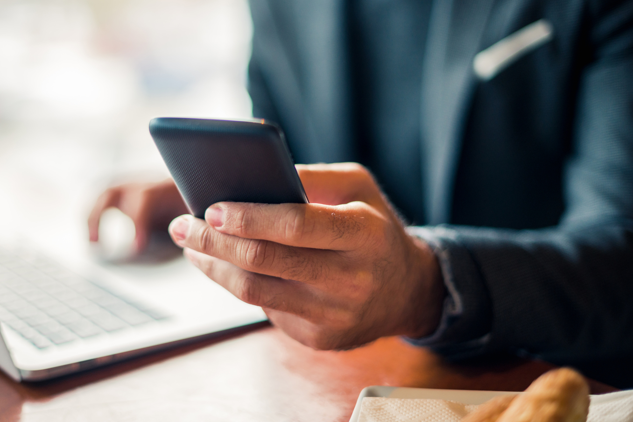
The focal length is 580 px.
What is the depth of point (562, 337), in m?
0.370
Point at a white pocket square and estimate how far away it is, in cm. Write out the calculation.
Position in the image: (512, 48)
Edge pixels: (474, 72), (551, 24)
Size in the image = √((551 − 474)² + (72 − 24)²) = 91 px
Physical size ≈ 8.6 cm
Distance = focal length × physical size ÷ size in the image = 580 × 8.6 ÷ 91 = 54.8 cm
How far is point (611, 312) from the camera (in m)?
0.387
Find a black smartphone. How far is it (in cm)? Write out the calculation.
Position in the image: (227, 162)
Edge pixels: (152, 139), (300, 182)
Size in the image = √((300 − 152)² + (182 − 139)²) = 154 px
Physical size ≈ 7.0 cm
Distance = focal length × physical size ÷ size in the image = 580 × 7.0 ÷ 154 = 26.4 cm
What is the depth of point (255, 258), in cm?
27.9
